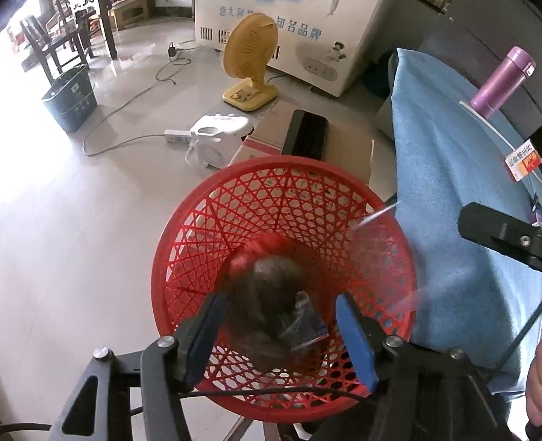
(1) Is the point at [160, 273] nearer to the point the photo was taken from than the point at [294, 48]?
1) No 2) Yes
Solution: 2
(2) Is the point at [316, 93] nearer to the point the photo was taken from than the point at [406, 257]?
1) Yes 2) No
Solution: 2
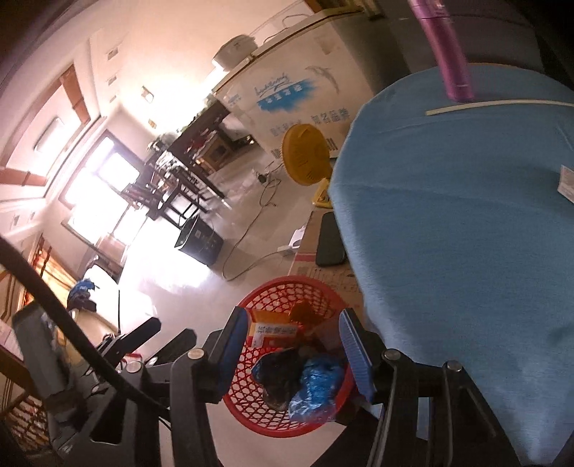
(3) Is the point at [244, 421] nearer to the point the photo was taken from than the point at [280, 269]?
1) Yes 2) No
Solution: 1
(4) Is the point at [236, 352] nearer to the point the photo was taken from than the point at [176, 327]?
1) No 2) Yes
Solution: 2
